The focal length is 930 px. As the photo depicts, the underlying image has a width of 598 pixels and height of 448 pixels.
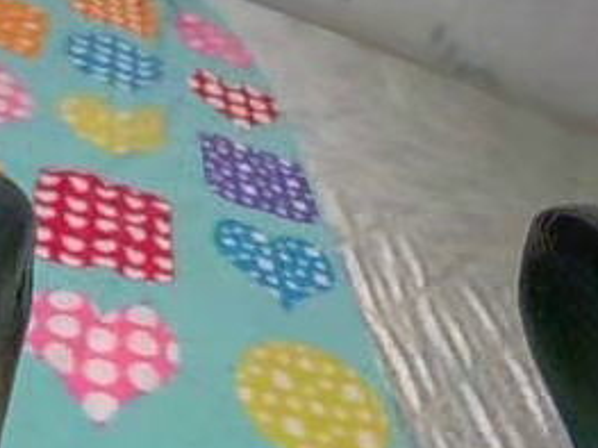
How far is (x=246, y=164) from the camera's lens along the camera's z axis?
3.197 feet

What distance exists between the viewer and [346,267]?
2.957 ft

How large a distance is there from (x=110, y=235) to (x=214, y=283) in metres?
0.095

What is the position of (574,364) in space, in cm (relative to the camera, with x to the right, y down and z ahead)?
(2.7, 1.4, 9.6)

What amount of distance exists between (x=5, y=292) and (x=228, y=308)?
0.666 metres

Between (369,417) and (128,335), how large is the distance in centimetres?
19.9

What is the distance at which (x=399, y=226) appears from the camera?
103.0cm

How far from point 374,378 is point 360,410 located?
0.158ft

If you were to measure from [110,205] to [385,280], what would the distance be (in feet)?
0.940

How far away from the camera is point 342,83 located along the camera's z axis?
1312 millimetres

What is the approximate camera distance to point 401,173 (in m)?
1.158

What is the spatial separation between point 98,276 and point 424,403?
0.939 ft

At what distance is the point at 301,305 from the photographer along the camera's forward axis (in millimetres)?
807

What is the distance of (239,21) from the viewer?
1.322 metres

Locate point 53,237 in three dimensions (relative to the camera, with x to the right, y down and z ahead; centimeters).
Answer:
(-19.2, 1.1, 71.4)

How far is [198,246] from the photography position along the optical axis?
80.4cm

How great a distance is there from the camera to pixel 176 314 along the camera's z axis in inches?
28.10

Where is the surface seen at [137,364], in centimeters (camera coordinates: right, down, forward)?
(-11.3, 9.8, 64.8)
